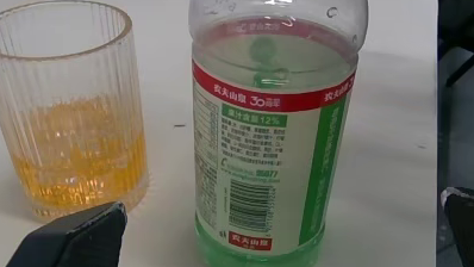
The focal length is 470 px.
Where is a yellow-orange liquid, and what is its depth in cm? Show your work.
Pixel: (81, 161)
Edge pixels: (15, 166), (144, 148)
Span in the image = sqrt((144 - 15)^2 + (166 - 148)^2) = 130 px
Real span: about 6.4 cm
Depth = focal length * real span / span in the image = 470 * 6.4 / 130 = 23.1 cm
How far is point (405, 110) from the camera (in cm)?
33.7
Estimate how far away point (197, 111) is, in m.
0.182
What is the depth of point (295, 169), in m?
0.177
